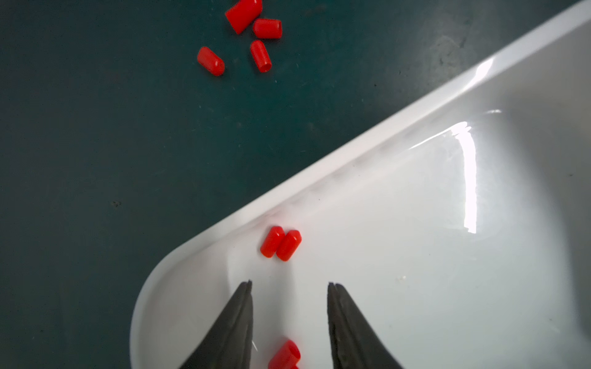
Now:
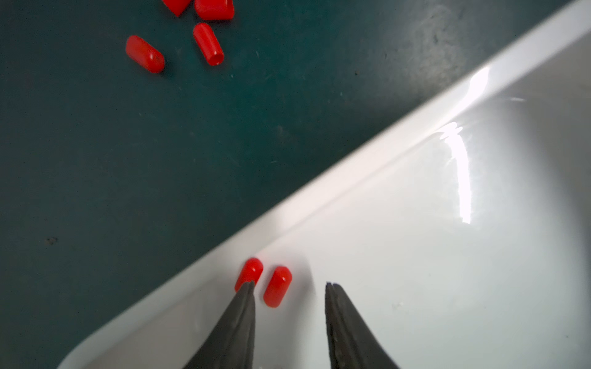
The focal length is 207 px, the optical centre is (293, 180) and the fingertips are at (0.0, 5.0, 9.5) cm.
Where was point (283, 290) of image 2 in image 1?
[293, 247]
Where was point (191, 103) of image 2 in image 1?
[242, 101]
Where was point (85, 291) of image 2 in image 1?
[137, 247]
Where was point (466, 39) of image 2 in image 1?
[466, 63]
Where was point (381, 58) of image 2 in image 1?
[396, 74]
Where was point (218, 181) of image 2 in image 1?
[257, 163]
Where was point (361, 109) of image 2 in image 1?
[378, 113]
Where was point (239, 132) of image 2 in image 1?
[278, 126]
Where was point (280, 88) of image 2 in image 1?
[313, 92]
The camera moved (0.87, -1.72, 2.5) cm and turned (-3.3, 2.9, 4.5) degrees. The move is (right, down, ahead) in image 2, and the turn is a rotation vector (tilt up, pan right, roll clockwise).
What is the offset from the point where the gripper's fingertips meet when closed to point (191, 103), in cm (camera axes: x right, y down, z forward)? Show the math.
In image 1: (242, 101)
Lens distortion: small
Corrected for the turn = (242, 101) rotated by (3.3, -2.9, -4.5) degrees = (223, 91)
Disparity in x = 223 - 191 = 32 px
Pixels from centre = 223 - 293 = -70 px
Depth = (focal length * move right - pixels from centre * move ahead) / disparity = (207 * 0.87 - (-70) * 2.5) / 32 = (180.09 - (-175)) / 32 = 355.09 / 32 = 11.1 cm
Right of the camera ~ -5.4 cm
Down from the camera ~ -3.9 cm
Offset = (right, down, depth) - fingertips = (-5.4, -3.9, 11.1) - (0.0, 5.0, 9.5) = (-5.4, -8.9, 1.6) cm
If I closed now, would that point be between the fingertips? no
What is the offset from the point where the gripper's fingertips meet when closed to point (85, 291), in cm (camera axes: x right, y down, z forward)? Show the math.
In image 1: (137, 247)
Lens distortion: small
Corrected for the turn = (137, 247) rotated by (3.3, -2.9, -4.5) degrees = (129, 249)
Disparity in x = 129 - 85 = 44 px
Pixels from centre = 129 - 293 = -164 px
Depth = (focal length * move right - pixels from centre * move ahead) / disparity = (207 * 0.87 - (-164) * 2.5) / 44 = (180.09 - (-410)) / 44 = 590.09 / 44 = 13.4 cm
Right of the camera ~ -13.5 cm
Down from the camera ~ 6.8 cm
Offset = (right, down, depth) - fingertips = (-13.5, 6.8, 13.4) - (0.0, 5.0, 9.5) = (-13.5, 1.8, 3.9) cm
If I closed now, would that point be between the fingertips? no
